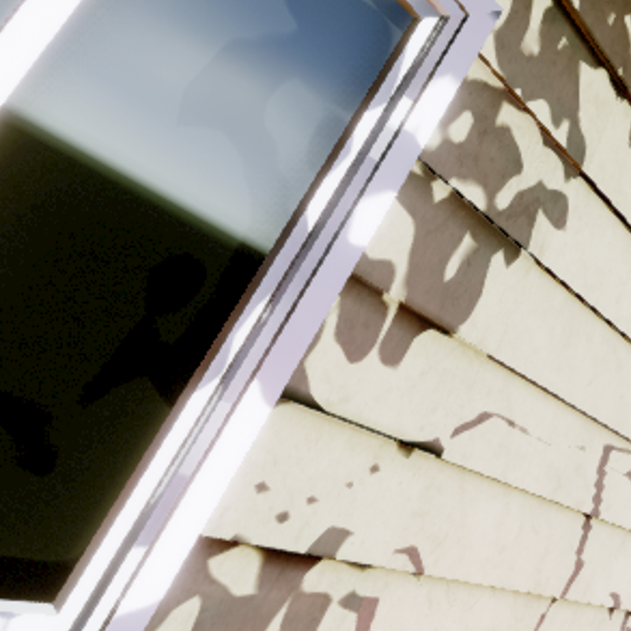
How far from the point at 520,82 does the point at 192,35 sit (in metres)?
0.69

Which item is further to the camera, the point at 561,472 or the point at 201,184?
the point at 561,472

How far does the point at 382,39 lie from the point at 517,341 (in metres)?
0.81

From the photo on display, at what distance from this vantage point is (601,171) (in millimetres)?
1613

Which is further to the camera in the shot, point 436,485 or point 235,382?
point 436,485

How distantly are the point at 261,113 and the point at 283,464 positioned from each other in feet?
2.10

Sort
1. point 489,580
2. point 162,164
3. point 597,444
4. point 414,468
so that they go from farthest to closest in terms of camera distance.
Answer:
point 597,444, point 489,580, point 414,468, point 162,164

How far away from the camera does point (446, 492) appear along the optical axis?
169cm

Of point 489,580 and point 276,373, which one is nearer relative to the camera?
point 276,373

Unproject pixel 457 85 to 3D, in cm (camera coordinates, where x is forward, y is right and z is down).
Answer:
(127, 27, -45)

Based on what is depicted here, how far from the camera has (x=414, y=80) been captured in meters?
1.22

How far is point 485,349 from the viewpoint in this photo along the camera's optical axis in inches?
62.2

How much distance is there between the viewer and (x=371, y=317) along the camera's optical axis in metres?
1.37

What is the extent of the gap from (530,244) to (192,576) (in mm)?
925

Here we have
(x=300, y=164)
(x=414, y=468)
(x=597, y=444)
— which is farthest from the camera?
(x=597, y=444)

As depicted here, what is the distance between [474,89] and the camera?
4.29ft

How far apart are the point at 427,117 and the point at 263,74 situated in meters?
0.32

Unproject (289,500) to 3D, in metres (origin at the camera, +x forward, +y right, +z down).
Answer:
(1.41, -0.03, 0.33)

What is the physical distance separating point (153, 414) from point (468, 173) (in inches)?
28.3

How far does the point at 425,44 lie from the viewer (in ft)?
4.02

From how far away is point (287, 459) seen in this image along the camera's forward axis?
4.52ft

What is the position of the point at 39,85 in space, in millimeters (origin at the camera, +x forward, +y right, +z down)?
(971, -362, -315)

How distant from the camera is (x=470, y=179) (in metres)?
1.37
